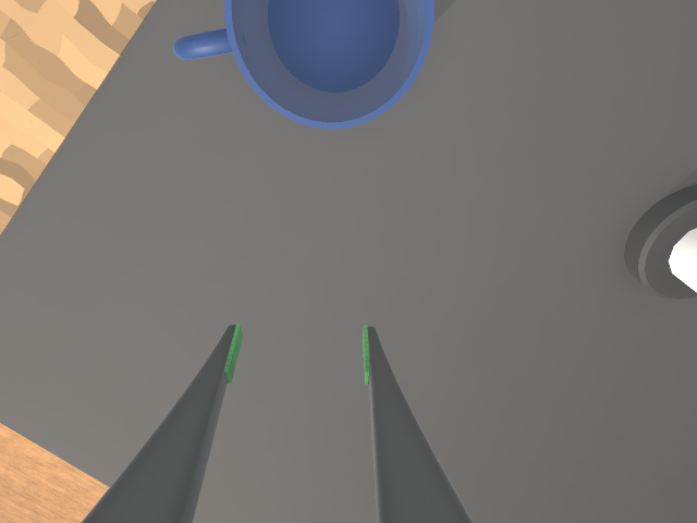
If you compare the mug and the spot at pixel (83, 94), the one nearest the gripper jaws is the mug.
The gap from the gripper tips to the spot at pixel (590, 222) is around 287mm.
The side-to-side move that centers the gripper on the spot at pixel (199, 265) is 104mm to the left.
